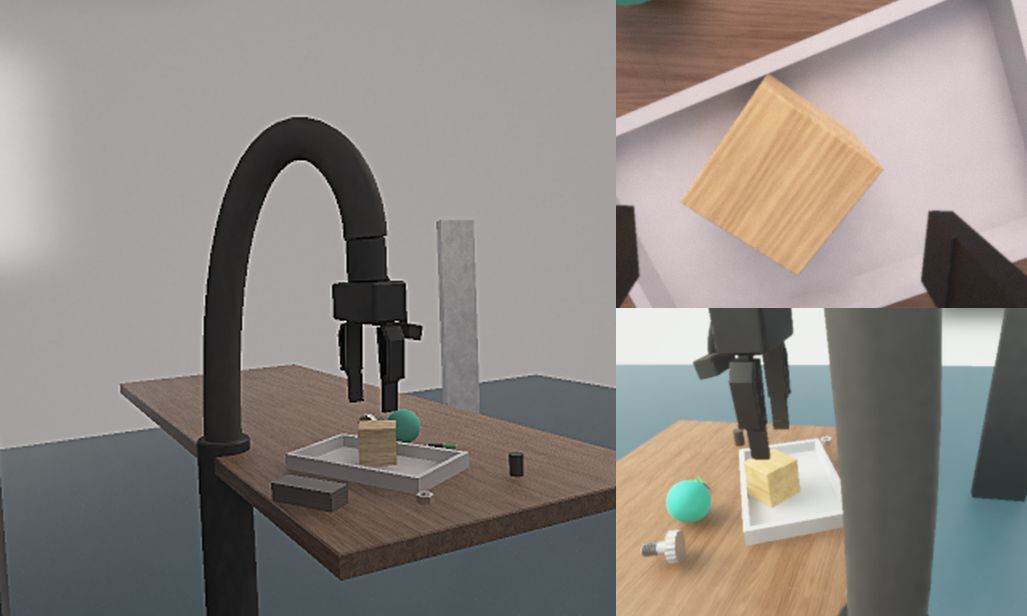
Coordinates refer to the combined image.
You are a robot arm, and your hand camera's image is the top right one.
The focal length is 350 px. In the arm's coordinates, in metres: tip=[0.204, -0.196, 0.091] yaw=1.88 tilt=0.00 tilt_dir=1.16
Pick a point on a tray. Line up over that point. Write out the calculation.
Tray: at (912, 108)
Going straight down, the gripper lands at: (781, 202)
Error right in the picture ≈ 0.068 m
Error up in the picture ≈ 0.029 m
Picture right, in the arm's axes = (cos(yaw), sin(yaw)) = (cos(1.88), sin(1.88)) = (-0.304, 0.953)
Picture up, in the arm's axes = (-sin(yaw), cos(yaw)) = (-0.953, -0.304)
Move = error right · picture right + error up · picture up = 0.068 · (-0.304, 0.953) + 0.029 · (-0.953, -0.304) = (-0.048, 0.056) m
Target = tip + move = (0.204, -0.196) + (-0.048, 0.056) = (0.156, -0.140) m
Length of the move = √((-0.048)² + 0.056²) = 0.074 m
Lined up before moving (within 0.02 m)? 0.074 ≥ 0.02, so no
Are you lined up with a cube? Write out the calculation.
Cube: at (782, 177)
Going straight down, the gripper lands at: (781, 202)
Error right in the picture ≈ 0.001 m
Error up in the picture ≈ 0.010 m
Picture right, in the arm's axes = (cos(yaw), sin(yaw)) = (cos(1.88), sin(1.88)) = (-0.304, 0.953)
Picture up, in the arm's axes = (-sin(yaw), cos(yaw)) = (-0.953, -0.304)
Move = error right · picture right + error up · picture up = 0.001 · (-0.304, 0.953) + 0.010 · (-0.953, -0.304) = (-0.010, -0.002) m
Target = tip + move = (0.204, -0.196) + (-0.010, -0.002) = (0.194, -0.198) m
Length of the move = √((-0.010)² + (-0.002)²) = 0.010 m
Lined up (within 0.02 m)? 0.010 < 0.02, so yes
